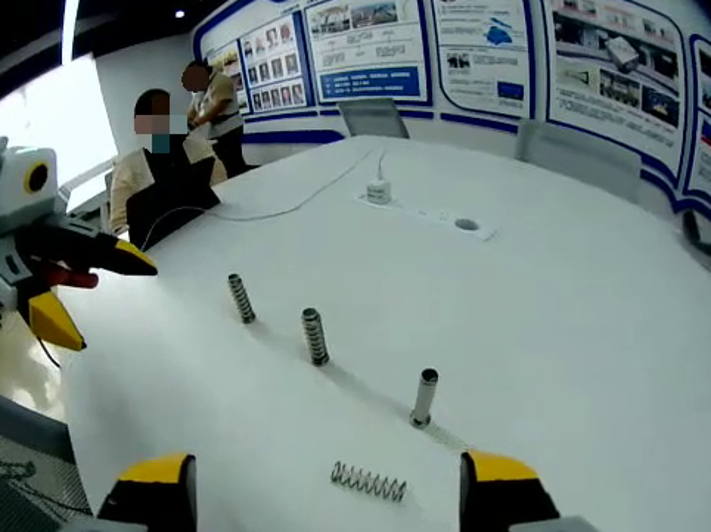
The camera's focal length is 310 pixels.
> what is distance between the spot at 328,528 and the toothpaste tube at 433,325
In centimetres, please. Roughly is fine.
not in this picture
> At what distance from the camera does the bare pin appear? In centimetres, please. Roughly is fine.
approximately 19 cm
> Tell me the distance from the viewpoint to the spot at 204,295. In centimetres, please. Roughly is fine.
approximately 37 cm
